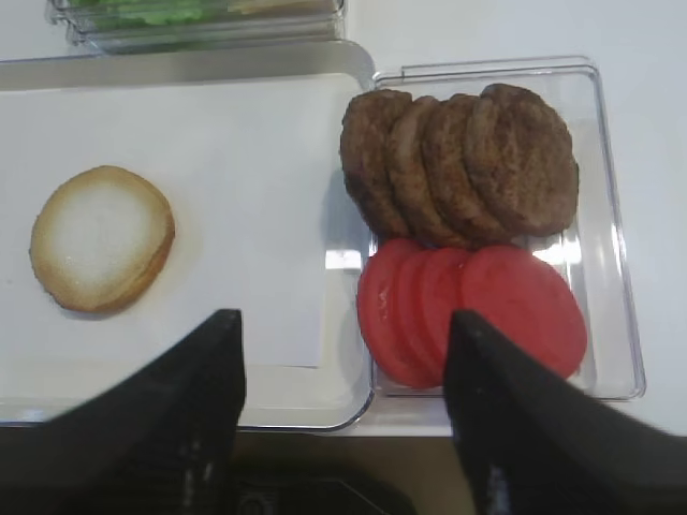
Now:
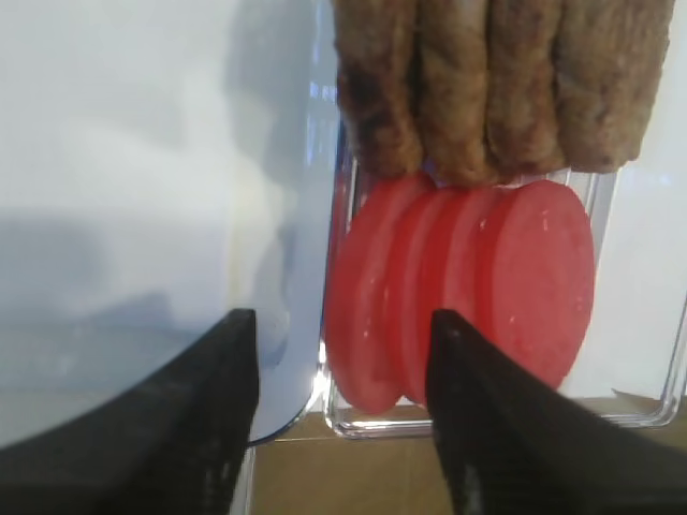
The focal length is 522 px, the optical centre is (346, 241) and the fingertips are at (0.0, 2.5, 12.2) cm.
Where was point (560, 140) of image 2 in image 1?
[487, 208]
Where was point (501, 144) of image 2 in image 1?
[446, 211]
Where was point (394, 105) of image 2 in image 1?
[372, 190]
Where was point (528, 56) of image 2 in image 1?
[439, 164]
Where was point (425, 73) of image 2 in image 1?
[391, 179]
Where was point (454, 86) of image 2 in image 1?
[404, 181]
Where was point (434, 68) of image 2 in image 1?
[393, 176]
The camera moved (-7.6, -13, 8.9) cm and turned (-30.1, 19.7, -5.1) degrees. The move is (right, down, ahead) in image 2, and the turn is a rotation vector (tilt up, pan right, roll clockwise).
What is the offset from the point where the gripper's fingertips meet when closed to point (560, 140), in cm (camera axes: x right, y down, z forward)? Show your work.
In image 1: (487, 208)
Lens distortion: small
Corrected for the turn = (487, 208) rotated by (30.1, -19.7, 5.1) degrees = (326, -95)
Parallax in y = -95 - 140 = -235 px
Pixels from centre = -95 - 241 = -336 px
Depth = (focal length * move down - pixels from centre * move ahead) / parallax = (522 * (-13) - (-336) * 8.9) / (-235) = (-6786 - (-2990.4)) / (-235) = -3795.6 / (-235) = 16.2 cm
Right of the camera = (x - centre x) * depth / focal length = (560 - 346) * 16.2 / 522 = 6.6 cm
Down from the camera = (y - centre y) * depth / focal length = (140 - 241) * 16.2 / 522 = -3.1 cm
From the fingertips = (right, down, depth) - fingertips = (6.6, -3.1, 16.2) - (0.0, 2.5, 12.2) = (6.6, -5.6, 4.0) cm
Between the fingers? no
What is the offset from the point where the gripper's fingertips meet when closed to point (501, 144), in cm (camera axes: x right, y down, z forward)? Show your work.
In image 1: (446, 211)
Lens distortion: small
Corrected for the turn = (446, 211) rotated by (30.1, -19.7, 5.1) degrees = (279, -101)
Parallax in y = -101 - 144 = -245 px
Pixels from centre = -101 - 241 = -342 px
Depth = (focal length * move down - pixels from centre * move ahead) / parallax = (522 * (-13) - (-342) * 8.9) / (-245) = (-6786 - (-3043.8)) / (-245) = -3742.2 / (-245) = 15.3 cm
Right of the camera = (x - centre x) * depth / focal length = (501 - 346) * 15.3 / 522 = 4.5 cm
Down from the camera = (y - centre y) * depth / focal length = (144 - 241) * 15.3 / 522 = -2.8 cm
From the fingertips = (right, down, depth) - fingertips = (4.5, -2.8, 15.3) - (0.0, 2.5, 12.2) = (4.5, -5.3, 3.1) cm
Between the fingers? no
